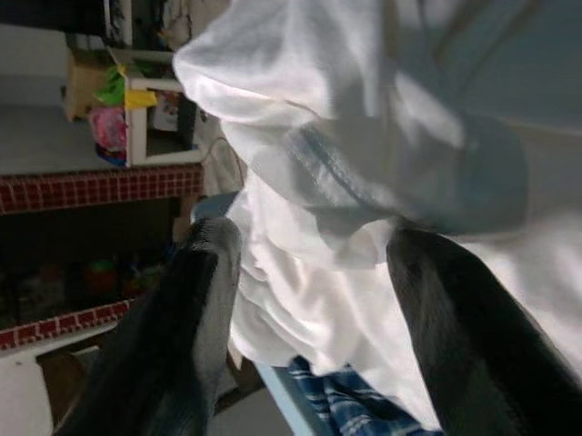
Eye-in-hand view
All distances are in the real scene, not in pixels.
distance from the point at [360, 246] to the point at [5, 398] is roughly 117 cm
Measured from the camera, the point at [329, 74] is 9 cm away.
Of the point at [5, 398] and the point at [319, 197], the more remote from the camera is the point at [5, 398].
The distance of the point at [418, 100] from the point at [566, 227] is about 5 cm.
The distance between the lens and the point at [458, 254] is 8 cm.
